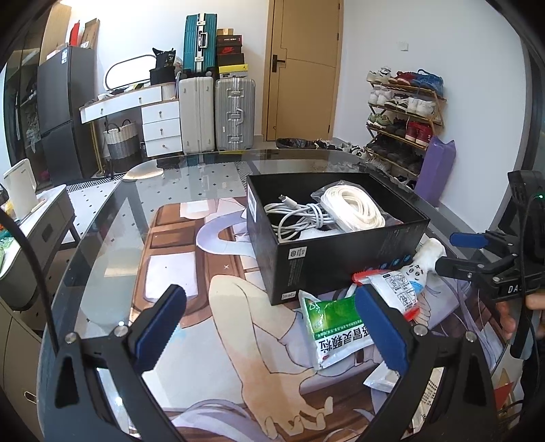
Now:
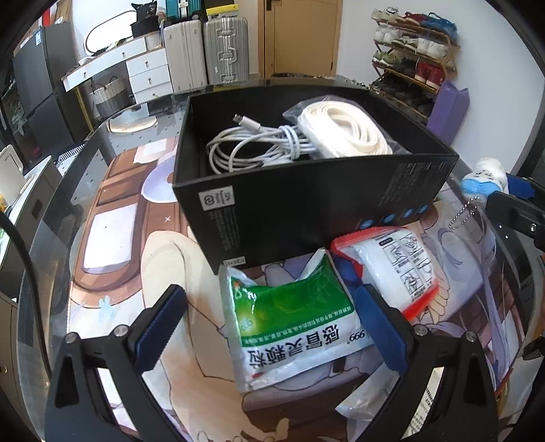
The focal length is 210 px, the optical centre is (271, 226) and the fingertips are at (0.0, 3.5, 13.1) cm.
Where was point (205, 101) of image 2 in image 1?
[259, 184]
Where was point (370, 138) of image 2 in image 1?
[370, 213]
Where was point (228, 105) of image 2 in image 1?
[274, 186]
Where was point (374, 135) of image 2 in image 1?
[373, 210]
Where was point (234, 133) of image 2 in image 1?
[278, 207]
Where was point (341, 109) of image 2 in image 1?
[351, 192]
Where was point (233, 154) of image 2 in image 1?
[281, 224]
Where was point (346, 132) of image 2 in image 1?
[354, 209]
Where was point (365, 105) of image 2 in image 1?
[366, 186]
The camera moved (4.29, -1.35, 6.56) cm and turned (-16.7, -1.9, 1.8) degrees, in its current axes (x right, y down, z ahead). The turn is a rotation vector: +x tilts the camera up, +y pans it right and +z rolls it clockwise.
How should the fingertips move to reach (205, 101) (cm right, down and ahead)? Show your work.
Same point in image 1: (259, 184)
Lens distortion: too large to triangulate
Estimated depth ~ 13.8 cm
Right of the camera ~ -5.2 cm
Down from the camera ~ -9.8 cm
From the fingertips = (right, down, depth) - fingertips = (-5.2, -9.8, 13.8) - (0.0, 3.5, 13.1) = (-5.2, -13.3, 0.7) cm
If I closed now, would that point be between the fingertips? no
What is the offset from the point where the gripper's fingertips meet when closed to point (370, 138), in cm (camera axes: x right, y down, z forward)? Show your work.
Same point in image 1: (370, 213)
Lens distortion: too large to triangulate
Estimated depth ~ 13.7 cm
Right of the camera ~ 7.5 cm
Down from the camera ~ -6.7 cm
From the fingertips = (right, down, depth) - fingertips = (7.5, -6.7, 13.7) - (0.0, 3.5, 13.1) = (7.5, -10.2, 0.6) cm
If I closed now, would that point be between the fingertips? no
